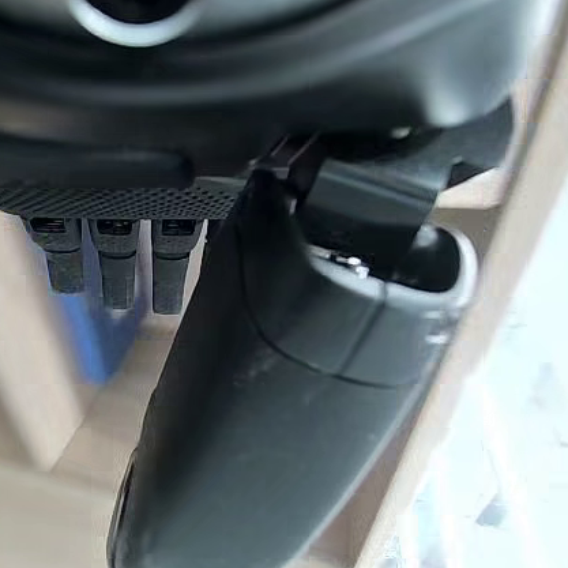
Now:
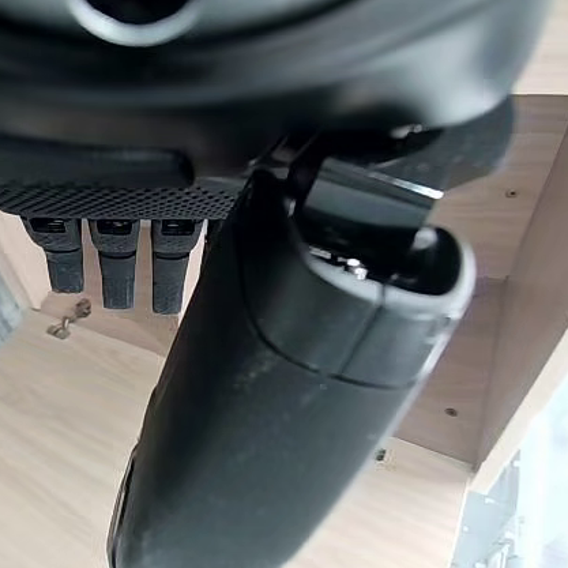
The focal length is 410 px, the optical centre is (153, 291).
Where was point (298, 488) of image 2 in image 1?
on the gripper
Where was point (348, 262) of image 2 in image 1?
on the gripper
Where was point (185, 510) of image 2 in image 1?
on the gripper
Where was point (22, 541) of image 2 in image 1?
out of view
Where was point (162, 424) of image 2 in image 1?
on the gripper
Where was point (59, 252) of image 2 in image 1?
on the gripper
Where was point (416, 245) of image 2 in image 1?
on the gripper
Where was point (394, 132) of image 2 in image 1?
on the gripper
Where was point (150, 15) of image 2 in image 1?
on the gripper
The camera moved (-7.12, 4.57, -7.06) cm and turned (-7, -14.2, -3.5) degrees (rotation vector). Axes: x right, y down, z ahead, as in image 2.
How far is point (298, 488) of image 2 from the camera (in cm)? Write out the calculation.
In image 1: it moves with the camera, so can't triangulate
Depth ≈ 6.7 cm
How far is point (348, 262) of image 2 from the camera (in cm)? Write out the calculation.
In image 1: it moves with the camera, so can't triangulate
Depth ≈ 5.9 cm
